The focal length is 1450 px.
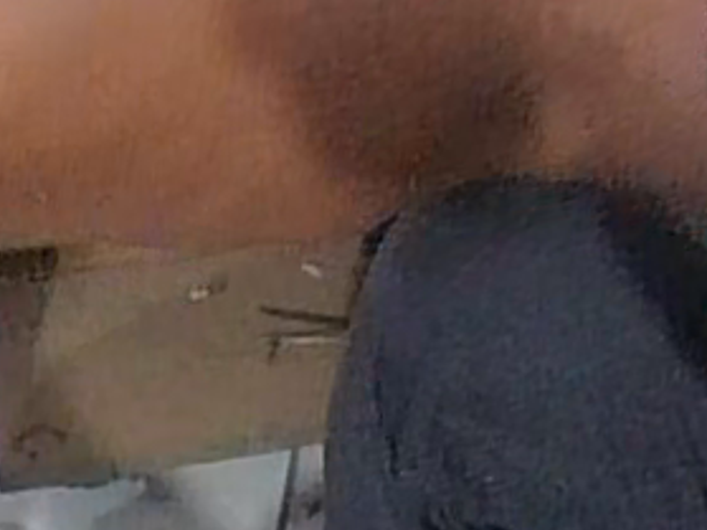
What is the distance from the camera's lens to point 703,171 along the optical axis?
0.375 meters

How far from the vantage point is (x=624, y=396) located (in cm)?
40.2

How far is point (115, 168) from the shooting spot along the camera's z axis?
0.281 metres

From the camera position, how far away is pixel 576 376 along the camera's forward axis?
0.398 m

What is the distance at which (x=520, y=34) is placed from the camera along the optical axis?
0.352 metres

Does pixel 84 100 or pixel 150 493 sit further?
pixel 150 493

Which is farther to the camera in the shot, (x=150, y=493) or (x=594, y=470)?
(x=150, y=493)

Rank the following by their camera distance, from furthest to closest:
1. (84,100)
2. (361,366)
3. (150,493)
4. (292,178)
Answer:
(150,493)
(361,366)
(292,178)
(84,100)

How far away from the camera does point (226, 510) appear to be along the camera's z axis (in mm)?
895

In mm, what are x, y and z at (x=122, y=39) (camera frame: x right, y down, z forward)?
(-46, -45, 292)

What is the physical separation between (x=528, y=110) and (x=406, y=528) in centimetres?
13.4

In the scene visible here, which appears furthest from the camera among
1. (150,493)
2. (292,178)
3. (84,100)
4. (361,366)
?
(150,493)

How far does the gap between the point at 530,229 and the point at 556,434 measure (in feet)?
0.209

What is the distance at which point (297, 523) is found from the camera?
914 millimetres

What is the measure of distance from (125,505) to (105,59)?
64.3 cm

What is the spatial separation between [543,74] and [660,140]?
37 millimetres

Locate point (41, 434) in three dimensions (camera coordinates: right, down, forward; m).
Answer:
(-0.176, 0.096, 0.805)

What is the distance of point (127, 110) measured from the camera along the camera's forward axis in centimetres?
28.0

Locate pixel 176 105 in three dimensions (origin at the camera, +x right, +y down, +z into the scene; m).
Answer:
(-0.035, -0.031, 0.289)

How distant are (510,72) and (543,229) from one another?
46mm

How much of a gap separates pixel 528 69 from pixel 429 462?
0.118 metres

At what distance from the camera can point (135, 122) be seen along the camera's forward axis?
0.282 m
